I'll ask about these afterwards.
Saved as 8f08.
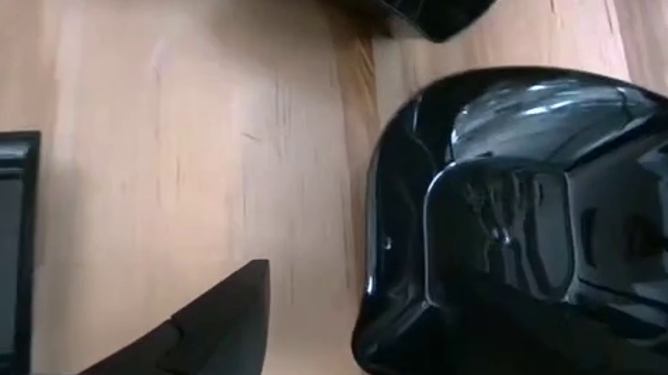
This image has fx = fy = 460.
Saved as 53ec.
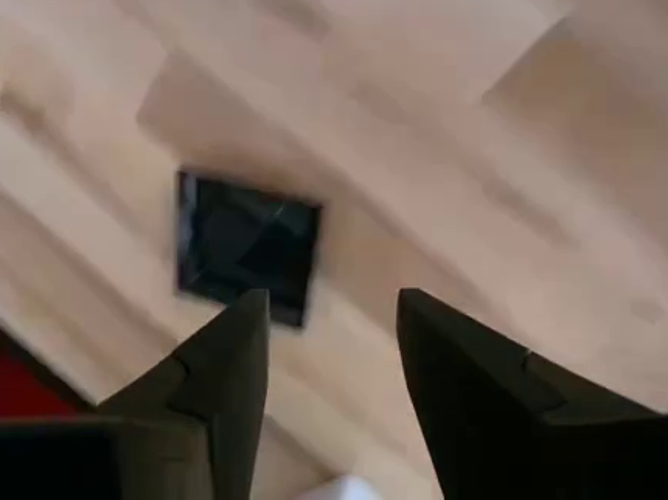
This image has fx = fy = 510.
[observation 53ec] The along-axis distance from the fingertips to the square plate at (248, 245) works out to 0.11 meters.
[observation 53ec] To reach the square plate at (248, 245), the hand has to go left.
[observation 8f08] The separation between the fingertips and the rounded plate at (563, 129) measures 0.06 meters.
